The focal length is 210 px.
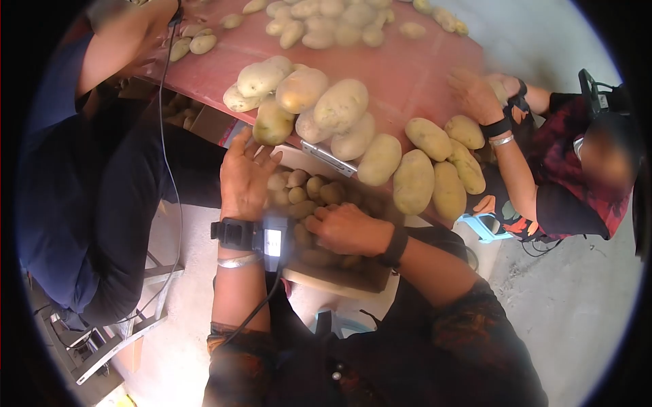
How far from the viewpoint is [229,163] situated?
22.3 cm

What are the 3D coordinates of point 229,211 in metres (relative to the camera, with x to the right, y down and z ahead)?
(-0.119, 0.001, 0.223)

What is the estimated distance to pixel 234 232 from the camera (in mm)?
219

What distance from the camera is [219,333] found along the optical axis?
0.21 meters

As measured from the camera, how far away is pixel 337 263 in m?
0.59

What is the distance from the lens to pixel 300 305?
69.9 centimetres

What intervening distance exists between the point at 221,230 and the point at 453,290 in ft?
1.07

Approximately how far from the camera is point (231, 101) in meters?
0.28

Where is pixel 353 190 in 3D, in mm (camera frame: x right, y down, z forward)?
(69, -61, 650)

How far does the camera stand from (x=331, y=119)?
0.845 ft

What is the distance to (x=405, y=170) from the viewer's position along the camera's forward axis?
0.30 meters

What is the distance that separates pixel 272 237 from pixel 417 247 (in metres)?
0.19

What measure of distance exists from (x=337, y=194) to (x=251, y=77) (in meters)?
0.38

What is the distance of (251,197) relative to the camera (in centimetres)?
23.8

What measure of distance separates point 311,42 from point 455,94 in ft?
1.02

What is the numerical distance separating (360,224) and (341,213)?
38 mm

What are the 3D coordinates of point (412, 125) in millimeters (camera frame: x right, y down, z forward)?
(139, -146, 321)
